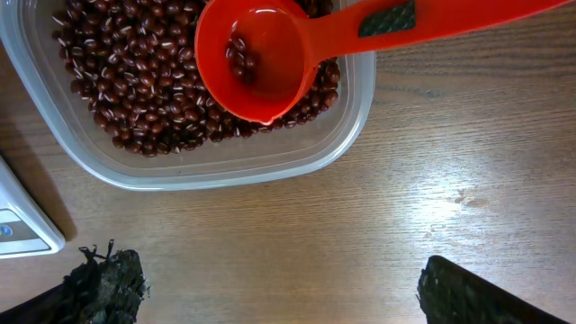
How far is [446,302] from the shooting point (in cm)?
8.1

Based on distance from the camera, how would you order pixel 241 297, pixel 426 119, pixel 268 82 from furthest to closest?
pixel 241 297 > pixel 426 119 > pixel 268 82

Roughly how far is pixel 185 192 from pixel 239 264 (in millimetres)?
89

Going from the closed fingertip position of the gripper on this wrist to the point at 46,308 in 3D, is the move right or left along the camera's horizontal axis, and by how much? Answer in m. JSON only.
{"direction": "left", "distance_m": 0.049}

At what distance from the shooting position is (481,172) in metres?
0.21

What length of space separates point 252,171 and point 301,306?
0.21 metres

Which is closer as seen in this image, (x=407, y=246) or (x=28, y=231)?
(x=407, y=246)

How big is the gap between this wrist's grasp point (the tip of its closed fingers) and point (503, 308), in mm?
57

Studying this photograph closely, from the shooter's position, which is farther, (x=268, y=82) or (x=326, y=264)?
(x=326, y=264)

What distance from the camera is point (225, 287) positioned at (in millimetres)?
297

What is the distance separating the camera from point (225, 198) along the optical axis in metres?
0.24

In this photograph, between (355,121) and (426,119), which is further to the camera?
(426,119)

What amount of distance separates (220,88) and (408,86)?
0.12 metres

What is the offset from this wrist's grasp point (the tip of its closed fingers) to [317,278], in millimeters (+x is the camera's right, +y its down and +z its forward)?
(30, 76, 180)

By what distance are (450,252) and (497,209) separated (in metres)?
0.05

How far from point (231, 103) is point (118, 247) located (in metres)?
0.23

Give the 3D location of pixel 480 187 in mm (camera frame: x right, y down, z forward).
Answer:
(143, 19, 213)

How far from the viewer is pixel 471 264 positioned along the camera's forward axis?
0.805ft

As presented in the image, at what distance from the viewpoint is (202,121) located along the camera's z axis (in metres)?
0.17

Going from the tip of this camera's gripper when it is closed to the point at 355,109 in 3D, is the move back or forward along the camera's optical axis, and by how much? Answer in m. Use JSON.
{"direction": "forward", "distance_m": 0.034}

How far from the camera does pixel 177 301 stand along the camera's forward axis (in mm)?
317

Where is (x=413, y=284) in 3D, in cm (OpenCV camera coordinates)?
(11.7, 11.3, 26.4)

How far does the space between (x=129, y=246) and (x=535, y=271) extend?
1.197 feet

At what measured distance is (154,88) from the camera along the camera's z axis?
15.7 centimetres

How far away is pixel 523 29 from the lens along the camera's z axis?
0.542 ft

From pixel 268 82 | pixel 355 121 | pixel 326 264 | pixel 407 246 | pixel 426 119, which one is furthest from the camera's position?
pixel 326 264

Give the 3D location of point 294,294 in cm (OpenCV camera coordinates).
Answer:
(0.9, 13.3, 28.9)
